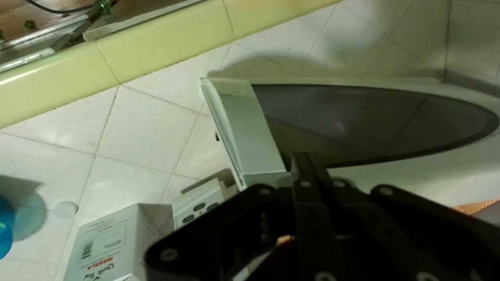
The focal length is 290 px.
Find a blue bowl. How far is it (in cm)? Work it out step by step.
Location: (6, 208)
Opposite edges: (7, 201), (7, 253)
Size in pixels = 253 - 201 = 52 px
True size: about 6.8 cm
Distance from the camera = focal length * true size / size in pixels = 290 * 6.8 / 52 = 37.9 cm
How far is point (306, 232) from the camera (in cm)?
8.9
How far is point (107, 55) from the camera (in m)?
0.333
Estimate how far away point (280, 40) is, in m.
0.389
